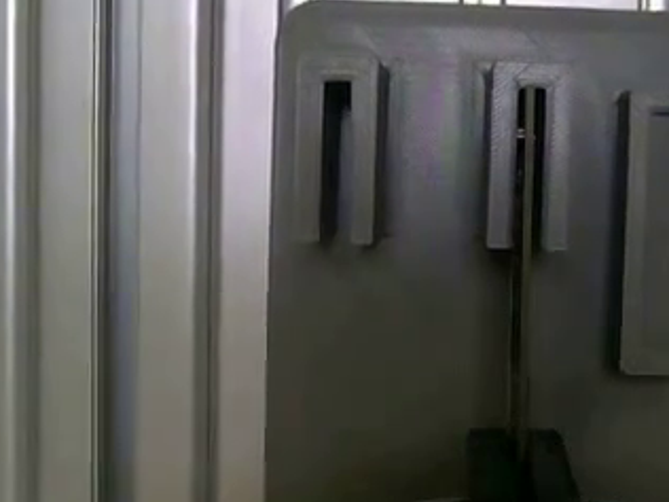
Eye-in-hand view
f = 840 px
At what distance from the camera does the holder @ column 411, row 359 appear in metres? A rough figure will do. 0.18 metres
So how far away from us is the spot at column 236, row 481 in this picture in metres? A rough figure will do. 0.19 metres
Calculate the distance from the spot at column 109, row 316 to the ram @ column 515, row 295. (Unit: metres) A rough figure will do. 0.09 metres
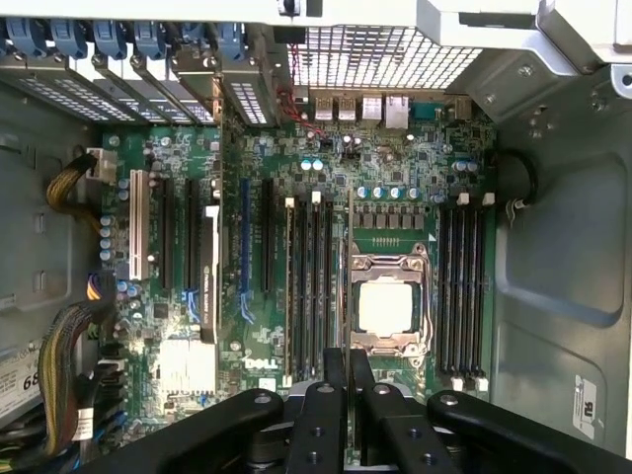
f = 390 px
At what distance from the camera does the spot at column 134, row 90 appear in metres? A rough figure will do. 0.24 metres
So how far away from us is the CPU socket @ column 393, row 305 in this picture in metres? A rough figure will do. 0.31 metres
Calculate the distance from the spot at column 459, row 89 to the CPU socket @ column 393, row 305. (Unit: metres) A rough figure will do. 0.17 metres
